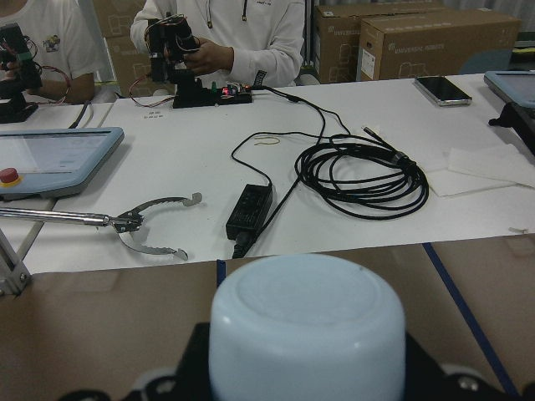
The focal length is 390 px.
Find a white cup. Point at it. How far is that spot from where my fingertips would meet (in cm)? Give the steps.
Where the fingertips would meet: at (297, 340), depth: about 16.0 cm
White cup: at (307, 327), depth: about 10.1 cm
Forward = object depth - fingertip depth = 10.1 - 16.0 = -5.9 cm
Right of the fingertips: about -0.2 cm
Down from the fingertips: about -2.5 cm
Distance = sqrt(forward^2 + right^2 + down^2) = sqrt((-5.9)^2 + (-0.2)^2 + (-2.5)^2) = 6.4 cm
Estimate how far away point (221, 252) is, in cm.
56.1
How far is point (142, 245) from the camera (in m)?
0.570
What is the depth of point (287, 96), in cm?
97.4
